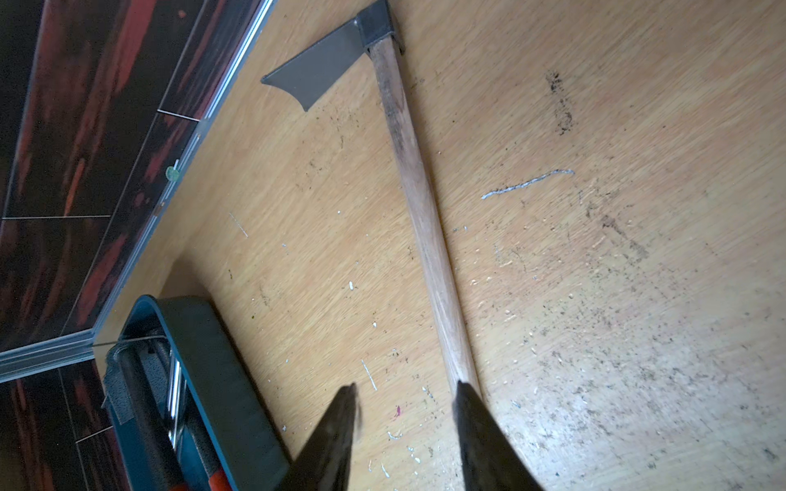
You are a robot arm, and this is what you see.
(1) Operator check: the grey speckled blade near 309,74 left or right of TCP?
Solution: left
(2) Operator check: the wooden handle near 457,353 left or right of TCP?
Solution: right
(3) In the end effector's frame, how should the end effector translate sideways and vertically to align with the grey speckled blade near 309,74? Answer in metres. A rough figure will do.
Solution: left by 0.09 metres, then up by 0.11 metres
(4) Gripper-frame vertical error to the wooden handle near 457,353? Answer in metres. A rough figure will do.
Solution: down by 0.08 metres
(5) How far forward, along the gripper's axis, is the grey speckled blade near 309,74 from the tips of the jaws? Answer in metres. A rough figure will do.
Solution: approximately 0.24 metres
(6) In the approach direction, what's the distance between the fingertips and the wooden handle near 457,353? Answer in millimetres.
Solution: approximately 98 millimetres
